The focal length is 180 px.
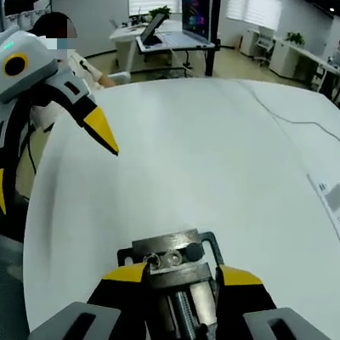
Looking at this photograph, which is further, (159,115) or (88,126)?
(159,115)

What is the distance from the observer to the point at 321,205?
0.845 feet

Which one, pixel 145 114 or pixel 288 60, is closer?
pixel 145 114

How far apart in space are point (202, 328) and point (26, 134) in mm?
2012

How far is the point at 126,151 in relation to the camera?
0.339 meters

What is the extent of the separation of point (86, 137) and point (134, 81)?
221.3 cm

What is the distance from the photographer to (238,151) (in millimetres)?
338

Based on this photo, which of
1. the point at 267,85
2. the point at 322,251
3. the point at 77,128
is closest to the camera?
the point at 322,251

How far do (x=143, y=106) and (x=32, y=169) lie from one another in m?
1.405

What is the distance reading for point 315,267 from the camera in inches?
7.40

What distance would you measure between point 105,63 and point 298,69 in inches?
143.62

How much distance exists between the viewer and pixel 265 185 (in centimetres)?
28.9

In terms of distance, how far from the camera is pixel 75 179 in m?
0.298

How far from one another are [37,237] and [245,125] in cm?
48.7

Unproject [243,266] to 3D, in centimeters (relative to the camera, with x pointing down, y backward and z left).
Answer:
(13.1, -20.6, -10.0)

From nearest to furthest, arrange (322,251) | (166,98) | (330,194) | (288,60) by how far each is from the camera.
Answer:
(322,251), (330,194), (166,98), (288,60)

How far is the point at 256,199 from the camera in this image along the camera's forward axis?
0.272 meters

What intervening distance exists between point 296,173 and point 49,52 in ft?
1.468

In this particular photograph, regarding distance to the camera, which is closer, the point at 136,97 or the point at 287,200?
the point at 287,200

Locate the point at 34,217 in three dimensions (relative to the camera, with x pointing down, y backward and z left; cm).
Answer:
(8.1, -24.5, 24.1)

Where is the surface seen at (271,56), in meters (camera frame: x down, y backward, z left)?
(-2.246, -2.591, -1.935)

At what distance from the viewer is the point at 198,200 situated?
272 mm

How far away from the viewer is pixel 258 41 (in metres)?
2.736
